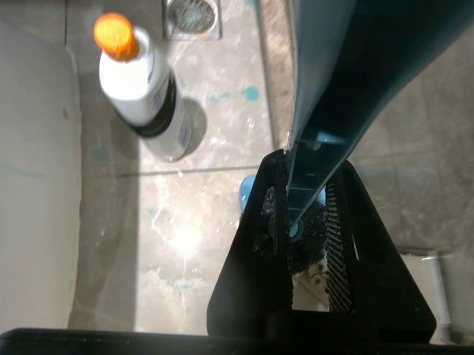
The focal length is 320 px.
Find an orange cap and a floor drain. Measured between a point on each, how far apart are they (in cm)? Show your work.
Orange cap: pixel (113, 35), depth ≈ 26.0 cm
Floor drain: pixel (192, 15), depth ≈ 54.8 cm
Difference in the image plane ≈ 16.3 cm
Depth difference = 54.8 - 26.0 = 28.8 cm
Straight-line distance = sqrt(difference in the image plane^2 + depth difference^2) = sqrt(16.3^2 + 28.8^2) = 33.1 cm
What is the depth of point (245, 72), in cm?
54.4
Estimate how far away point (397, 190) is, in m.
0.526
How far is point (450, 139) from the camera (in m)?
0.553
